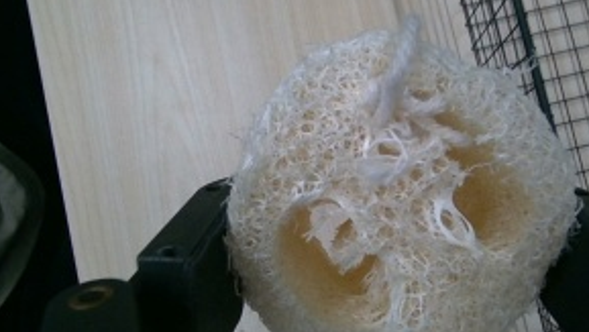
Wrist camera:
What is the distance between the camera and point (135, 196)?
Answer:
262 mm
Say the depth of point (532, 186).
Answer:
65 mm
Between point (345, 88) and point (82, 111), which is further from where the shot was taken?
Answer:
Point (82, 111)
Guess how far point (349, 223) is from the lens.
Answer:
68 mm
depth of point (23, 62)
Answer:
368 mm
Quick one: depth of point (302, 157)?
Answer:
67 mm
